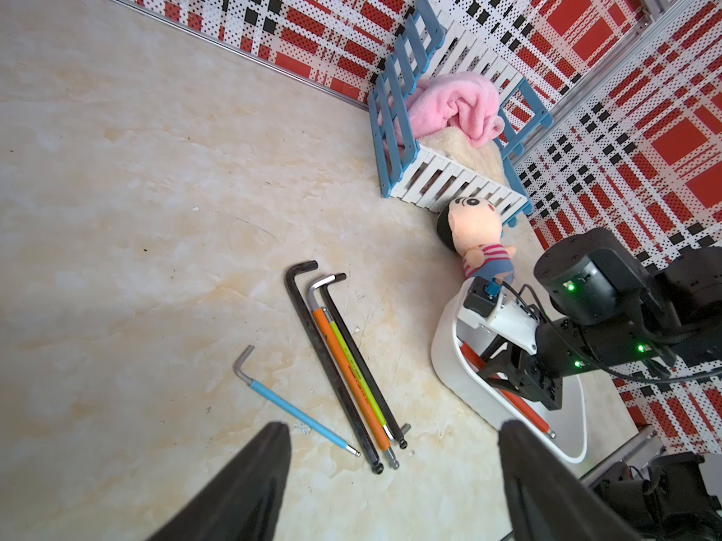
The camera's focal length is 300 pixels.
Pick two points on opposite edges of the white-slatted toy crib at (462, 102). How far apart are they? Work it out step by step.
Actual size ≈ 36.2 cm
Endpoints: (436, 212), (478, 37)
Size in pixels = √((478 − 436)² + (212 − 37)²) = 180 px
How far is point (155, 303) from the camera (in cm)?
27.3
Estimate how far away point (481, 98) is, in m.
0.543
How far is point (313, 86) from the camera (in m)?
0.596
